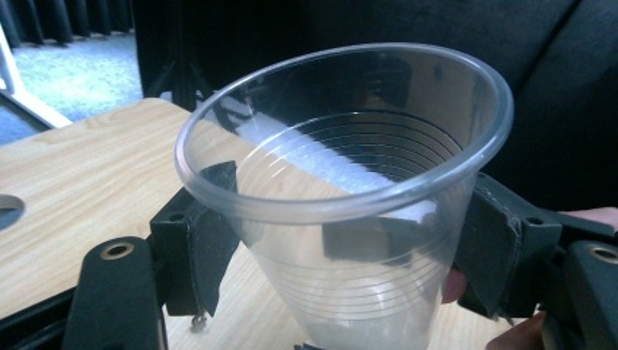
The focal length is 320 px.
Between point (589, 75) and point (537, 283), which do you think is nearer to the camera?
point (537, 283)

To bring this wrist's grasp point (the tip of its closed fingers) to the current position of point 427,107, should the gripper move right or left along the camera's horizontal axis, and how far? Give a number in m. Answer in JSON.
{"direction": "right", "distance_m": 0.027}

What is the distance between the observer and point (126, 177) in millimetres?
332

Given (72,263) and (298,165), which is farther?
(72,263)

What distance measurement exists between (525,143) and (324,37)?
729mm

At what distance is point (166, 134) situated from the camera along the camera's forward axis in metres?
0.403

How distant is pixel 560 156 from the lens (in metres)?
0.884

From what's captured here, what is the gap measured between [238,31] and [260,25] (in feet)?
0.406

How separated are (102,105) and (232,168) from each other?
5.477 ft

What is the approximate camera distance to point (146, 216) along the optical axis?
298 millimetres

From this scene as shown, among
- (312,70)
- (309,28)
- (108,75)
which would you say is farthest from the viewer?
(108,75)

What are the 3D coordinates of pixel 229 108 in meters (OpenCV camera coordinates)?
(-0.026, -0.022, 0.104)

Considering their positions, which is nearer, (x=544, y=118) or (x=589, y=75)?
(x=589, y=75)

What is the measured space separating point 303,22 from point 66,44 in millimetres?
1590

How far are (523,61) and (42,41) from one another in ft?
7.545

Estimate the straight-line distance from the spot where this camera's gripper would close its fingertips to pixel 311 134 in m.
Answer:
0.036

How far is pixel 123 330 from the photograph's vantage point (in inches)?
1.99

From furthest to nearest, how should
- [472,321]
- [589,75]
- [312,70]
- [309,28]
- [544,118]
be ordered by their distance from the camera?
[309,28] → [544,118] → [589,75] → [472,321] → [312,70]

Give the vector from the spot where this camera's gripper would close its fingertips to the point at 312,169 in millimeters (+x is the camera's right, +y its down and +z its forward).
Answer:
(-8, -10, 31)

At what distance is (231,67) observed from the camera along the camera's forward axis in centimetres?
142.0

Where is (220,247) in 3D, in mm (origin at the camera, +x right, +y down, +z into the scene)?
(-25, 20, 88)

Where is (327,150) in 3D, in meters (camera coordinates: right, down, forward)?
(0.008, -0.011, 0.143)

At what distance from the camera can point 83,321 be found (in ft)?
0.171

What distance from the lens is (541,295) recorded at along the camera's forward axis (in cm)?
7.1

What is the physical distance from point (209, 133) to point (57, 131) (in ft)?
1.242

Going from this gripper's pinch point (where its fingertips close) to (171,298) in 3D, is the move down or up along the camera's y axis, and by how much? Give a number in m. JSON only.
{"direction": "down", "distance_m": 0.023}

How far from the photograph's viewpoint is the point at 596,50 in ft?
2.478
